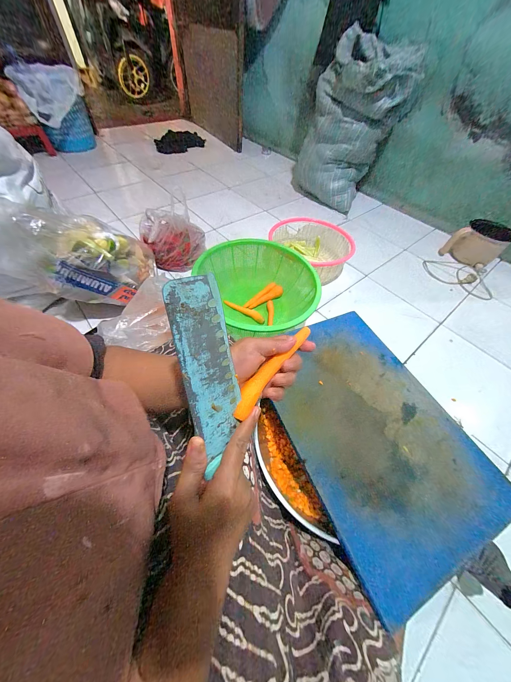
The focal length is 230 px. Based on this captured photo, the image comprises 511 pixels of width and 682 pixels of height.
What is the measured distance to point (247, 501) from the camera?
217 millimetres

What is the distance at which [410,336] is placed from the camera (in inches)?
29.44

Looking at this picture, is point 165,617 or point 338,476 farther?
point 338,476

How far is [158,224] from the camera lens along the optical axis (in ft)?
2.811

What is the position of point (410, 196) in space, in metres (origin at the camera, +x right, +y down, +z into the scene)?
(0.785, -0.733, 1.159)

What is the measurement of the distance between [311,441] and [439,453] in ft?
0.795

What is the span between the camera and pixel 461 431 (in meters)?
0.454

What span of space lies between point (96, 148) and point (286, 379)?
205.0 cm

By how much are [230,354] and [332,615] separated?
37.8cm

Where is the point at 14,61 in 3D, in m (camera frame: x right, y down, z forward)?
(-1.291, -1.497, 1.223)

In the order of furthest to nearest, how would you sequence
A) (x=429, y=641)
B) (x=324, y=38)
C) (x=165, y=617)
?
(x=324, y=38)
(x=429, y=641)
(x=165, y=617)

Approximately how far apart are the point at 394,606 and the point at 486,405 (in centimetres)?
57.2

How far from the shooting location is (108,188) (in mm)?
1341

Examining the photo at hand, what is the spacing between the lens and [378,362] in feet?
1.745

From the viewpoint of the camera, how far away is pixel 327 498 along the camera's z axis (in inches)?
14.76

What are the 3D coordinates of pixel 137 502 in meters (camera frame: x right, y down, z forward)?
(-0.116, 0.159, 0.224)

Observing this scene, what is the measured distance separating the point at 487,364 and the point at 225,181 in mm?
1474

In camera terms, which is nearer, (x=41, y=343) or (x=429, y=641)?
(x=41, y=343)

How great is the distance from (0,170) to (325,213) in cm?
116.7

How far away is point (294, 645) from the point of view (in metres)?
0.280

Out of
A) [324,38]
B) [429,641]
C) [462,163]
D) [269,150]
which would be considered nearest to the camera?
[429,641]

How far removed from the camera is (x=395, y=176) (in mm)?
1132

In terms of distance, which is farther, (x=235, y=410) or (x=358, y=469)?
(x=358, y=469)
